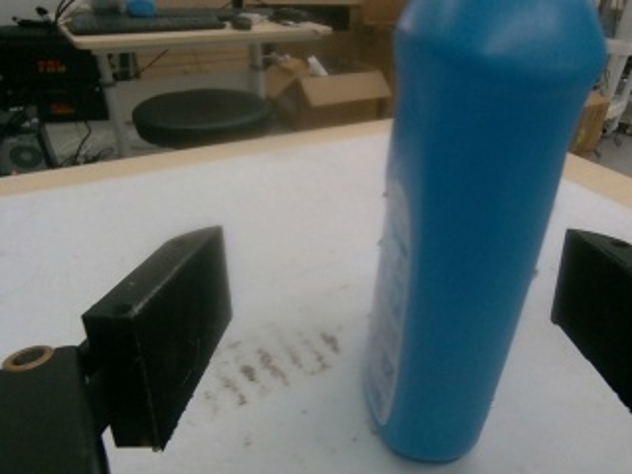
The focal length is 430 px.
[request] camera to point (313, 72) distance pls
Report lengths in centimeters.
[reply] approx. 234.5 cm
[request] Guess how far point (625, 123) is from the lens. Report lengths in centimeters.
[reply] approx. 265.8 cm
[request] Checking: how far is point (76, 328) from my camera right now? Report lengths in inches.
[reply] approx. 9.4 in
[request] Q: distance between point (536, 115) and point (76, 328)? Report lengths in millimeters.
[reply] approx. 243 mm
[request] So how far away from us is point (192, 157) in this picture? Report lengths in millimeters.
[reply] approx. 476 mm
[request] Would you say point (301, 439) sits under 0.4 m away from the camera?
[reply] yes
